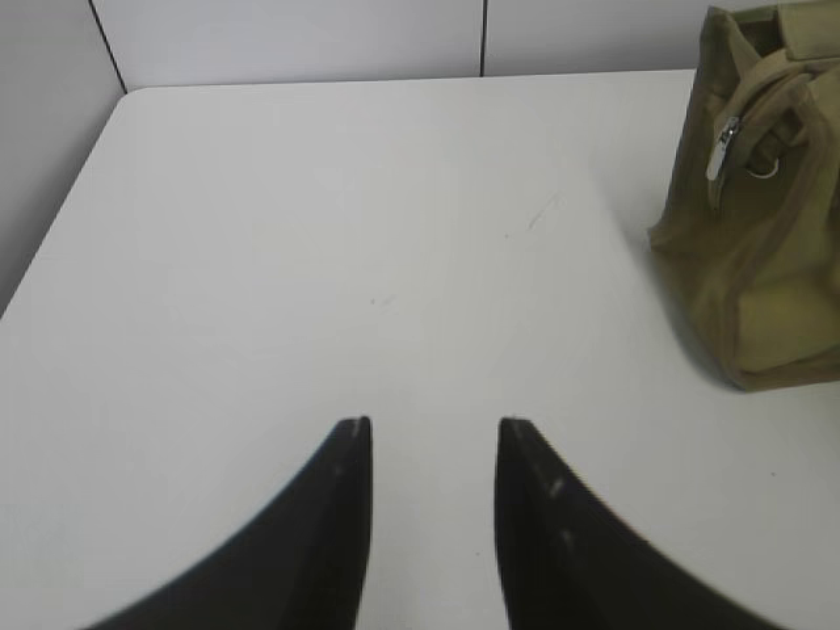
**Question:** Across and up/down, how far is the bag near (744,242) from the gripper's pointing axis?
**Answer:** Right 0.196 m and down 0.039 m.

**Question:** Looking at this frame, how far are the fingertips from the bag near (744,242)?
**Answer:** Approximately 0.350 m.

